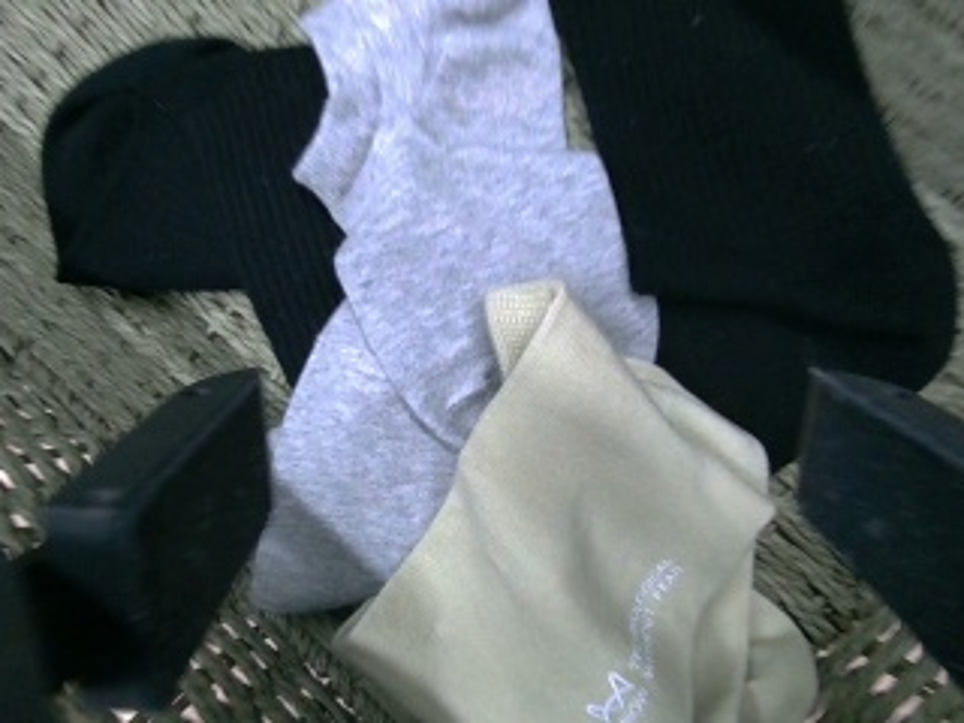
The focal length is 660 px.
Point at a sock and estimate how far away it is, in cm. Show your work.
Position in the image: (781, 236)
Edge pixels: (627, 245), (893, 156)
Size in the image = √((893 - 627)² + (245 - 156)²) = 280 px
True size ≈ 7.4 cm
Depth = focal length · true size / size in the image = 660 · 7.4 / 280 = 17.4 cm
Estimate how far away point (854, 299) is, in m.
0.17
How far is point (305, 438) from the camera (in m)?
0.17
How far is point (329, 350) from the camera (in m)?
0.17
